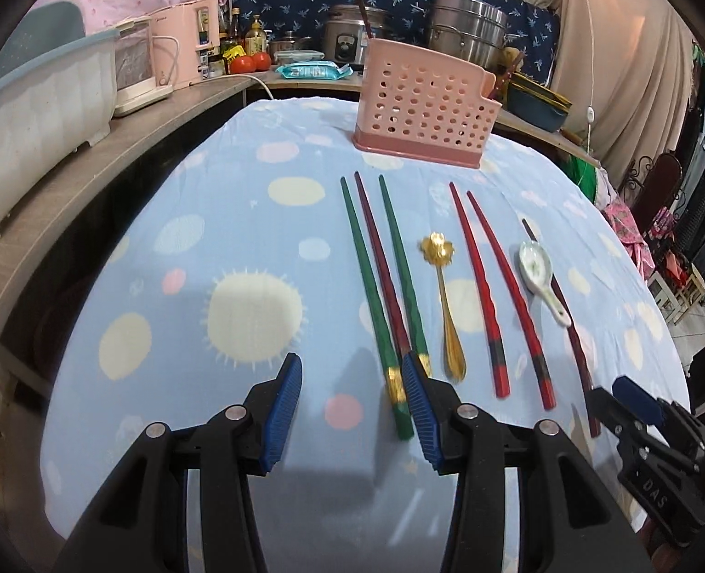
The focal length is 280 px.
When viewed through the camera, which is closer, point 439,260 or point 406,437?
point 406,437

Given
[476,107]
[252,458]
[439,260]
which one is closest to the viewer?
[252,458]

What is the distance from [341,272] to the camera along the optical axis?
19.5 cm

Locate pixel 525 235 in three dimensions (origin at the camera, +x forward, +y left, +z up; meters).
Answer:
(0.258, -0.185, 0.054)

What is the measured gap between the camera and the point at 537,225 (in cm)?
27.8

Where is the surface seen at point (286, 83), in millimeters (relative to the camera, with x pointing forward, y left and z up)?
(563, 165, 511)

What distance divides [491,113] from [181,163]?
0.404 metres

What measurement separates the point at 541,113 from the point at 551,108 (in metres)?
0.042

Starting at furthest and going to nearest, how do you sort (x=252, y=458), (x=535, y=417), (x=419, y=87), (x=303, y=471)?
(x=419, y=87) > (x=535, y=417) > (x=303, y=471) > (x=252, y=458)

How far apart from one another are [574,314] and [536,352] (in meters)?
0.081

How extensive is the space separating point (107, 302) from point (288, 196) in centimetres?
18.1

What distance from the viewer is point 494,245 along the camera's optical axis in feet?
0.768

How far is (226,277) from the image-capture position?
17.9cm

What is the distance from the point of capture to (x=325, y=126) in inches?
14.48

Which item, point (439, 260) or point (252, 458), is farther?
point (439, 260)

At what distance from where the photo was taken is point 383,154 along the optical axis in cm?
32.4

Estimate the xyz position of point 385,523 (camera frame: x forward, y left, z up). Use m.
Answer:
(0.099, -0.016, -0.113)

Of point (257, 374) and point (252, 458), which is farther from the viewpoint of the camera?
point (257, 374)

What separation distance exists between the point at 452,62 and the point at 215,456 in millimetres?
381

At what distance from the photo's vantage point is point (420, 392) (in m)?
0.093

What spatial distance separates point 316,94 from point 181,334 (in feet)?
2.267

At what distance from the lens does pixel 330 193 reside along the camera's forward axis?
9.96 inches

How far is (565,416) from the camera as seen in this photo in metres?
0.138
